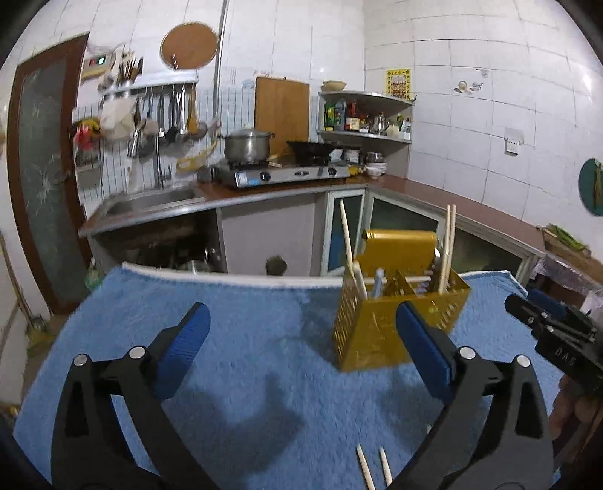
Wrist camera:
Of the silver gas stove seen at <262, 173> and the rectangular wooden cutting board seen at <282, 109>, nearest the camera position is the silver gas stove.
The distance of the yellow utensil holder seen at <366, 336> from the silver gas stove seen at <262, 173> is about 945 mm.
